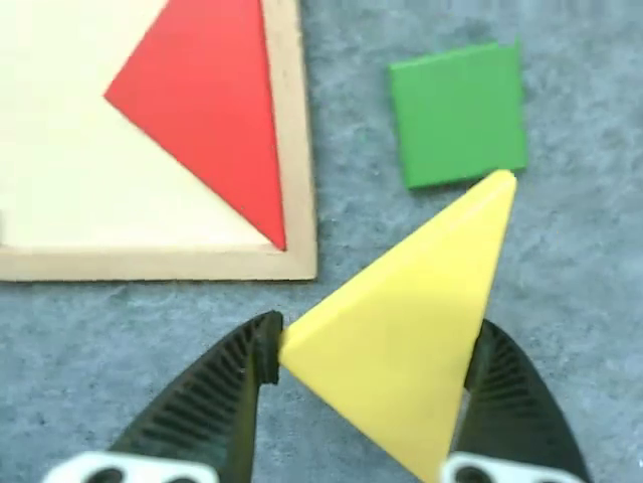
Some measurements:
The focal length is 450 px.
[request] Pretend the robot grabs the yellow triangle at (383, 349) and brings it to the red triangle at (193, 86). Does the gripper carry it left or right in the frame?
[reply] left
[request] The green square is where the red triangle at (193, 86) has to end up. Which way does it move, left or right?
[reply] right
[request] Estimate the width of the green square: is it below 0.021 m? Return a boolean.
[reply] false
[request] In the image, is the yellow triangle at (383, 349) up or down from the red triangle at (193, 86)?
[reply] down
[request] Image-space vertical direction needed to move the green square onto the yellow triangle at (383, 349): up or down?
[reply] down
